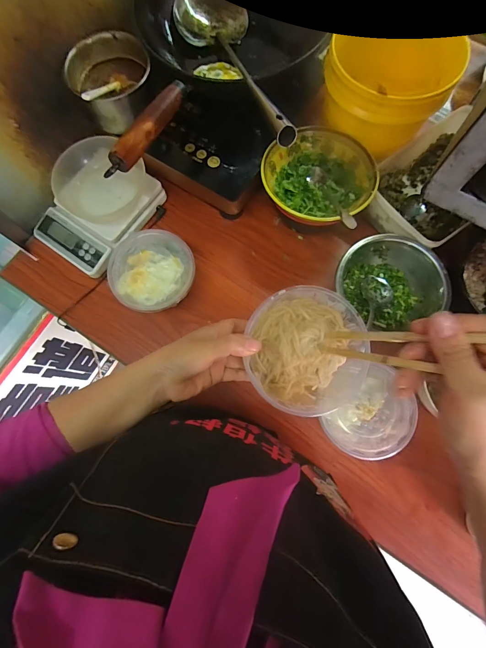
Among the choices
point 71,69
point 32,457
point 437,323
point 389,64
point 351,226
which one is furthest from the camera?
point 389,64

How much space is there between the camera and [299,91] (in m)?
0.599

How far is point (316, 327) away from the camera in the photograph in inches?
12.77

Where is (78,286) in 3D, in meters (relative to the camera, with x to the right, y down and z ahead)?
(-0.312, -0.071, 0.589)

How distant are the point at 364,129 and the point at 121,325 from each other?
53.7 cm

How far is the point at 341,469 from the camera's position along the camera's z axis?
50.7 cm

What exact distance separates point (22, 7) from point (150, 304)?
0.430 m

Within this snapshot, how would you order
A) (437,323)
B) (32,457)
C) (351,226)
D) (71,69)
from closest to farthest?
(437,323) → (32,457) → (351,226) → (71,69)

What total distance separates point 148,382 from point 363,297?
0.402 metres

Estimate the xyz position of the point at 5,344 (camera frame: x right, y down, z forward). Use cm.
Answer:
(-63.0, 5.4, 82.6)

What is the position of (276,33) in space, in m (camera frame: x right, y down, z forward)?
(0.065, -0.565, 0.605)

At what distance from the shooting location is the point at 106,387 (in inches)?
12.71

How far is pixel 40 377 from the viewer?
0.971m

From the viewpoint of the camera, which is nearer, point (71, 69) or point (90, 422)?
point (90, 422)

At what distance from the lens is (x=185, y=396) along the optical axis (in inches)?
13.47

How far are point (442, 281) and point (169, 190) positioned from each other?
20.34 inches

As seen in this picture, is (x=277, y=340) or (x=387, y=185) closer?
(x=277, y=340)

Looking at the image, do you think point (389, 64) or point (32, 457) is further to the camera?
point (389, 64)

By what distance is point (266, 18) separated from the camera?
23.49 inches

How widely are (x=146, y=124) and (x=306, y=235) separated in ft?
1.081

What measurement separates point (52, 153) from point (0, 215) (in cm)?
14.7

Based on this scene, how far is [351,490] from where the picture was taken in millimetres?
502

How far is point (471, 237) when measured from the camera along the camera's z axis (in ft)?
1.669
